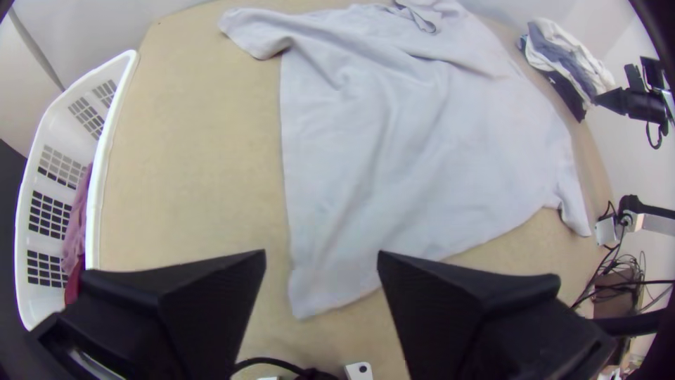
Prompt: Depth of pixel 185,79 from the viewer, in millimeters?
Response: 289

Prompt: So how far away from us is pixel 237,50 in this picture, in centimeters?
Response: 31.2

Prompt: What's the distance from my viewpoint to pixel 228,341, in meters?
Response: 0.071

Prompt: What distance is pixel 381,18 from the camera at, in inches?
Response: 14.4

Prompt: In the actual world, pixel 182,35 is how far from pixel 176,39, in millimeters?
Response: 13

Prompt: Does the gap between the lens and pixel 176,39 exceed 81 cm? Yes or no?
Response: No.

